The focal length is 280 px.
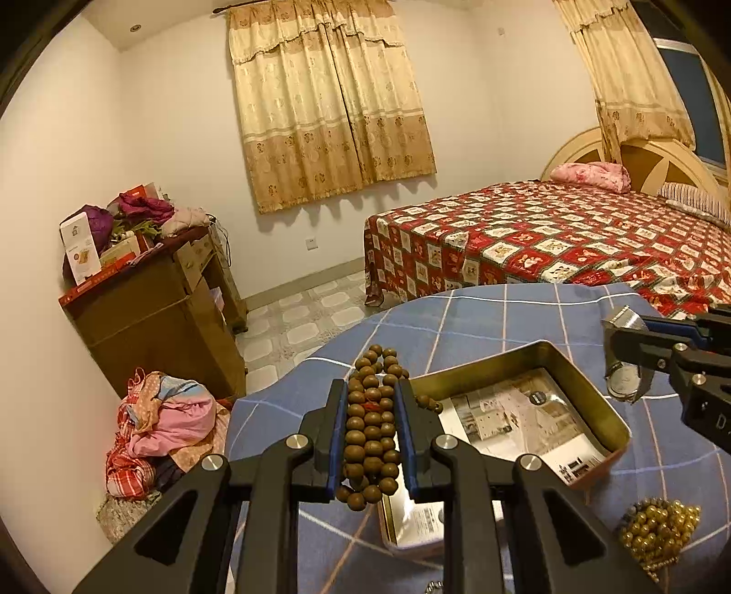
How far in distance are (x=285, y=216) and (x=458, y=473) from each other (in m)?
2.17

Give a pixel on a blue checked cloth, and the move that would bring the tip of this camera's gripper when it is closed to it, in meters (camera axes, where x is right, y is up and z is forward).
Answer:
(480, 320), offset (0.159, 0.027, 0.246)

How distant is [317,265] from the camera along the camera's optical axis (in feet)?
7.33

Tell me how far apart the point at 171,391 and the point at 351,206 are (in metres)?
1.83

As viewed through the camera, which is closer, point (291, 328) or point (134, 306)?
point (134, 306)

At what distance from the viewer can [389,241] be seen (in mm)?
1190

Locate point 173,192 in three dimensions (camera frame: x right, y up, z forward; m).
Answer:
(-1.419, 0.889, 1.543)

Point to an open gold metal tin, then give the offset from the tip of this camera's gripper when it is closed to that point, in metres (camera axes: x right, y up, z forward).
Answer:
[589,389], offset (0.193, -0.030, 0.052)

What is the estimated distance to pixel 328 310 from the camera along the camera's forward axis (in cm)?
184.9

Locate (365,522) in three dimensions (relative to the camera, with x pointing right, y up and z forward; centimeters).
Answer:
(-0.3, -16.2, 17.6)

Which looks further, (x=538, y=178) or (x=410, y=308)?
(x=538, y=178)

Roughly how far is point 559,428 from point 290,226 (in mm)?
2122

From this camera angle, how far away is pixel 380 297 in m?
1.60

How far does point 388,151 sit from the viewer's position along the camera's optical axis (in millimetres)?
1948

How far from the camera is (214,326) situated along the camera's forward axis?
3.617ft

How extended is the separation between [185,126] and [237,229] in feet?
3.14

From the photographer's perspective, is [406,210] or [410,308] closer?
[410,308]

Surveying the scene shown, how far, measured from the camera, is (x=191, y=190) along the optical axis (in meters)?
1.60

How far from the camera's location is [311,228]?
2.09 meters
